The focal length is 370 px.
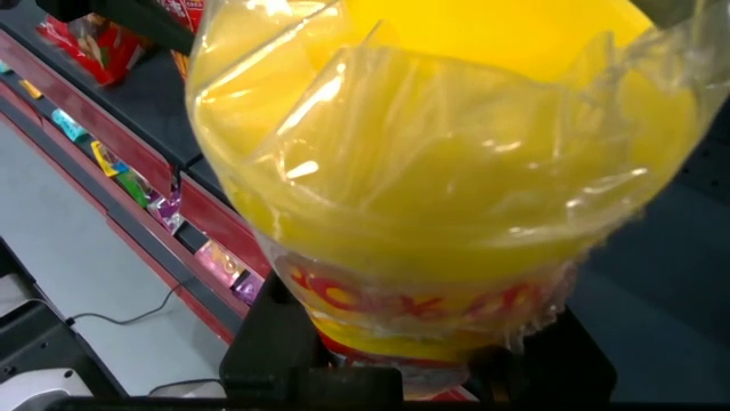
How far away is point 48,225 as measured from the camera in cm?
134.1

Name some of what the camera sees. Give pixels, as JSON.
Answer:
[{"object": "film-wrapped yellow-lidded tube", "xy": [444, 171]}]

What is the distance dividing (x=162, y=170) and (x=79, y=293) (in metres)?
1.17

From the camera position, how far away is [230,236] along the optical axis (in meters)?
0.32

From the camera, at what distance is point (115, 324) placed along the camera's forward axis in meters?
1.17

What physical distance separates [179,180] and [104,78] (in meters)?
0.18

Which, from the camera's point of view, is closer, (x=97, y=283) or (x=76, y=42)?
(x=76, y=42)

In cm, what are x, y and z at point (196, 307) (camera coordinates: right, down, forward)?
(-49.7, 30.1, 113.0)

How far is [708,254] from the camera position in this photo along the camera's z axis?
1.012 ft

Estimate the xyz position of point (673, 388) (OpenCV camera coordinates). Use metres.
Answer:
(0.206, 0.119, 0.248)

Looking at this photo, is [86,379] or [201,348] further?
[201,348]

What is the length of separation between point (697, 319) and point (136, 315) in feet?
4.38

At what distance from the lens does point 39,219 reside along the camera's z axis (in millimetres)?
1355

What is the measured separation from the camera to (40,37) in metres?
0.47

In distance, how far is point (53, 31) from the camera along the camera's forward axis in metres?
0.46

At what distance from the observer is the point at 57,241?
1311 mm

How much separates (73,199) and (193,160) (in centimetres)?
138.0

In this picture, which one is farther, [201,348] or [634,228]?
[201,348]
